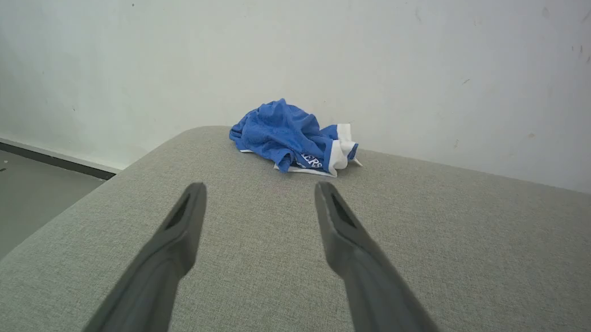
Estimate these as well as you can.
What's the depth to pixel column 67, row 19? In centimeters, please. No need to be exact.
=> approx. 71 centimeters
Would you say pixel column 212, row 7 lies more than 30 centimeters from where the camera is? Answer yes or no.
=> yes
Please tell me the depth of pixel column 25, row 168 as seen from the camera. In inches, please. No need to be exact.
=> approx. 41 inches
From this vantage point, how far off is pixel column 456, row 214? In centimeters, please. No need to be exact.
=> approx. 35 centimeters
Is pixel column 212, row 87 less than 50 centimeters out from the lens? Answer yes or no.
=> no
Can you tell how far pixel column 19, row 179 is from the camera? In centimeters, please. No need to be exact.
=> approx. 98 centimeters
